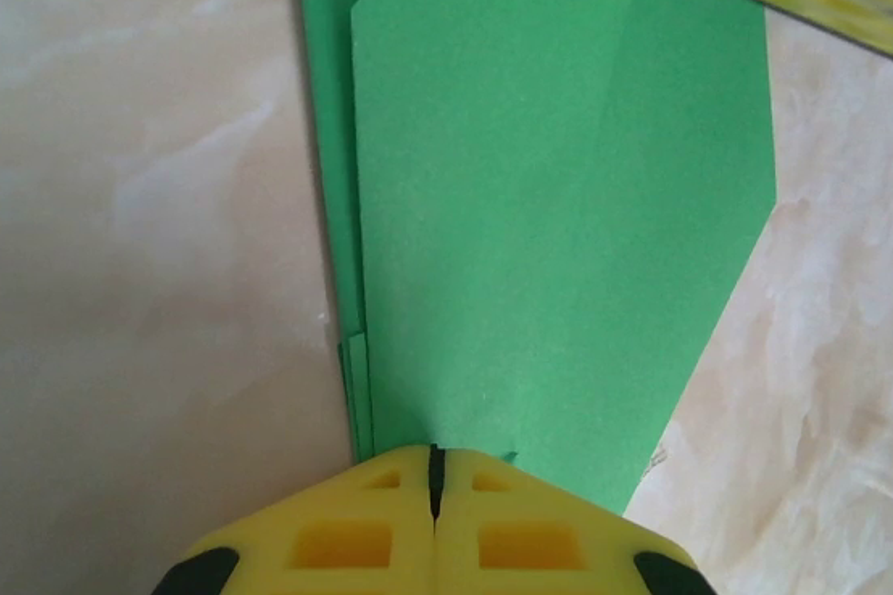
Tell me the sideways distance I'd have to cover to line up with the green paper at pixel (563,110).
right 0.8 in
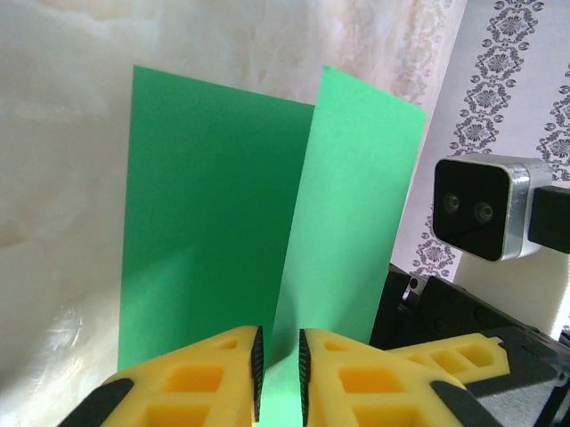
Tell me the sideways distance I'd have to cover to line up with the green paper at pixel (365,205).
right 1.0 in
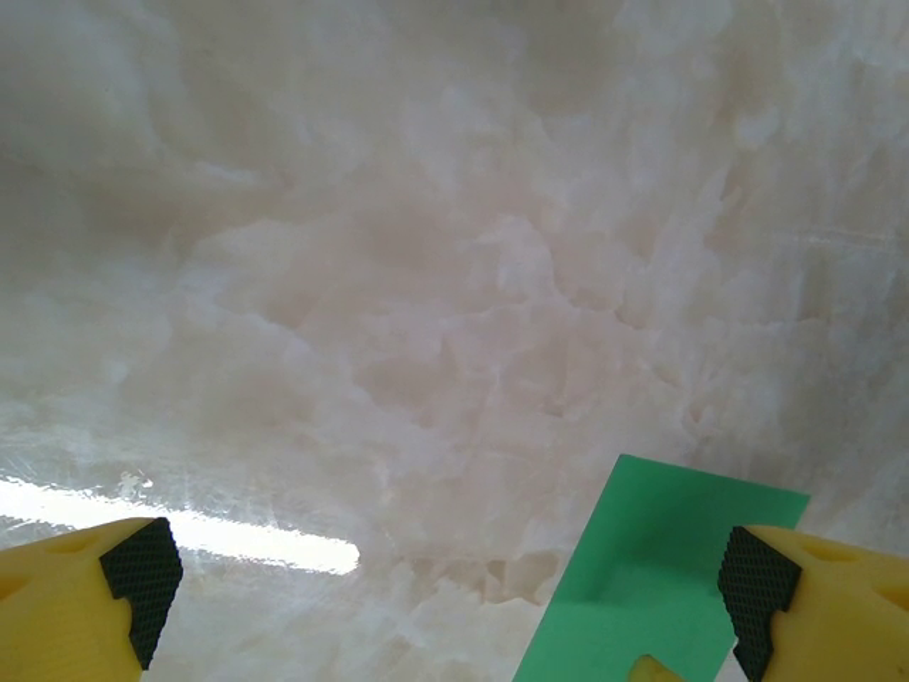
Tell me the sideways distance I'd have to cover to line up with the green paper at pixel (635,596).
right 3.7 in
